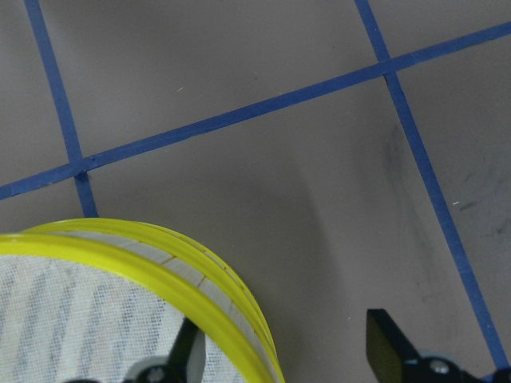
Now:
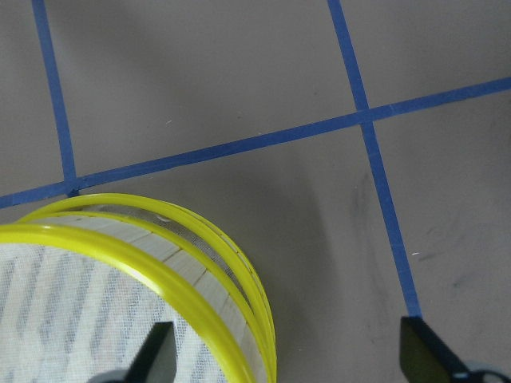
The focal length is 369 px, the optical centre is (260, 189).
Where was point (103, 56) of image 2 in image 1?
[100, 25]
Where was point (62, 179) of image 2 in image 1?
[67, 161]
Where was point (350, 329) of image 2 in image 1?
[399, 290]
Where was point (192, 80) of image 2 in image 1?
[201, 44]
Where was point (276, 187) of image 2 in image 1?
[304, 148]
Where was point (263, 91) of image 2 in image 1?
[278, 49]
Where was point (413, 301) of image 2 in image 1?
[460, 252]
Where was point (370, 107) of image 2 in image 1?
[392, 56]
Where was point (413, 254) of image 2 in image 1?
[453, 203]
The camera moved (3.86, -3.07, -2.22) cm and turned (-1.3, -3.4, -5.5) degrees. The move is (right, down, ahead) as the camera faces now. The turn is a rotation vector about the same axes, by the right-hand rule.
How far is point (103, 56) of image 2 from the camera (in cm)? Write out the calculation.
Same point in image 1: (100, 25)
Lens distortion: small
With the camera's turn undone = (100, 25) rotated by (1.3, 3.4, 5.5) degrees = (140, 5)
Shift in y = 5 - 56 = -51 px
Pixels from centre = 5 - 189 = -184 px
Depth = (focal length × move down - pixels from centre × move ahead) / shift = (369 × (-3.07) - (-184) × (-2.22)) / (-51) = (-1132.83 - 408.48) / (-51) = -1541.31 / (-51) = 30.2 cm
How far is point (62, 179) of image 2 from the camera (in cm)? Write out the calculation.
Same point in image 1: (67, 161)
Lens distortion: small
With the camera's turn undone = (67, 161) rotated by (1.3, 3.4, 5.5) degrees = (97, 137)
Shift in y = 137 - 179 = -42 px
Pixels from centre = 137 - 189 = -52 px
Depth = (focal length × move down - pixels from centre × move ahead) / shift = (369 × (-3.07) - (-52) × (-2.22)) / (-42) = (-1132.83 - 115.44) / (-42) = -1248.27 / (-42) = 29.7 cm
